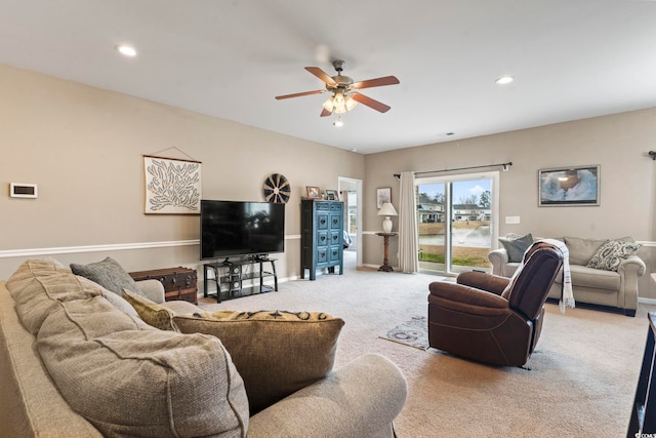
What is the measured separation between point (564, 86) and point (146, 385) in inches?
176

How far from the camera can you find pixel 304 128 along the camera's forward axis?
5.09m

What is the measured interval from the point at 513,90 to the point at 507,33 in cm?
131

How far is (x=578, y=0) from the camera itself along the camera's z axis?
2062 millimetres

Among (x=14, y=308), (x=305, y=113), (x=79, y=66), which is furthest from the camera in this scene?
(x=305, y=113)

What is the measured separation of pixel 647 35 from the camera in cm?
245

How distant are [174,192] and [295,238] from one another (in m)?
2.27

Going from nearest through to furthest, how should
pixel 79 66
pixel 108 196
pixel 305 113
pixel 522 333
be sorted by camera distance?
pixel 522 333 → pixel 79 66 → pixel 108 196 → pixel 305 113

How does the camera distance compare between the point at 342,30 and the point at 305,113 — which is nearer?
the point at 342,30

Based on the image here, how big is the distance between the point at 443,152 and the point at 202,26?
488 centimetres

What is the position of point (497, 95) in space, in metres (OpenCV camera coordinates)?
(2.02, -1.46, 3.69)

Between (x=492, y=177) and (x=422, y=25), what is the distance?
3899 mm

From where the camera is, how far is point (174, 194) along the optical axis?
4.11m

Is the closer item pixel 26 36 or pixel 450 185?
pixel 26 36

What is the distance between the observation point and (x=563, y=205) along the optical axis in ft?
15.5

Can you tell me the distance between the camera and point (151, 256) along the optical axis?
154 inches

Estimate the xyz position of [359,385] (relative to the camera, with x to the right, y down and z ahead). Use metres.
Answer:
(0.10, 0.53, 0.98)

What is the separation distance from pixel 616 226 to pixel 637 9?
10.8 feet

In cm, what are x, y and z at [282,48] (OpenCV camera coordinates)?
(-39, -145, 264)

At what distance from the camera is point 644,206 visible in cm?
416

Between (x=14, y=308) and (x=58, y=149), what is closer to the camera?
(x=14, y=308)

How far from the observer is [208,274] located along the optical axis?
448cm

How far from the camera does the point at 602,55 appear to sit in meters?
2.77
